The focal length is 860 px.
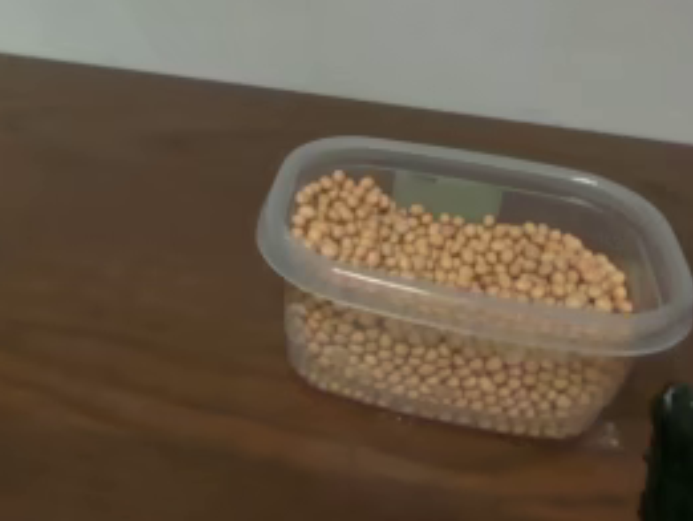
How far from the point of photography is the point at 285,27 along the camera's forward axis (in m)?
0.595

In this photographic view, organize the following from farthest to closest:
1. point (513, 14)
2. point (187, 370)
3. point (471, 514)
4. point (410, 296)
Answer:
point (513, 14) > point (187, 370) > point (471, 514) > point (410, 296)

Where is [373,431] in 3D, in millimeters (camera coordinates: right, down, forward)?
(9, 67, 353)

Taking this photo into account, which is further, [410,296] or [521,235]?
[521,235]

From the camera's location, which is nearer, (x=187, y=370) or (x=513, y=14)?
(x=187, y=370)

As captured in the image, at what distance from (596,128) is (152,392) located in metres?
0.400

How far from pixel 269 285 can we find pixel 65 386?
0.384 feet

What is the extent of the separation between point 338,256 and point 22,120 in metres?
0.287

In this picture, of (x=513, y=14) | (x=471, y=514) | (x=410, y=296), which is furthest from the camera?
(x=513, y=14)

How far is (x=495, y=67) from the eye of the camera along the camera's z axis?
606 millimetres

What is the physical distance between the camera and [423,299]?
1.007 feet

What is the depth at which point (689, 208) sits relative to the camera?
55.2 cm

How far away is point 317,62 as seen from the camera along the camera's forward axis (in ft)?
1.993

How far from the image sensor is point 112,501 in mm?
301

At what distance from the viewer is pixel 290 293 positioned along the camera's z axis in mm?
338

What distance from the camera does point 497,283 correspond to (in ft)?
1.265

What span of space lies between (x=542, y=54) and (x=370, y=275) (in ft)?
1.133

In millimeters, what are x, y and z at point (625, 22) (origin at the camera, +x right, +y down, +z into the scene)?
(177, -155, 586)

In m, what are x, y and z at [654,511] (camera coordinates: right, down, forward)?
(0.030, 0.025, 0.095)

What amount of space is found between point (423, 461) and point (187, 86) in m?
0.359

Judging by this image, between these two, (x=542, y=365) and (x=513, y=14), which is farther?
(x=513, y=14)

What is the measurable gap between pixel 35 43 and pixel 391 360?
415 mm

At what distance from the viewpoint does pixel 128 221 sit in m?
0.449
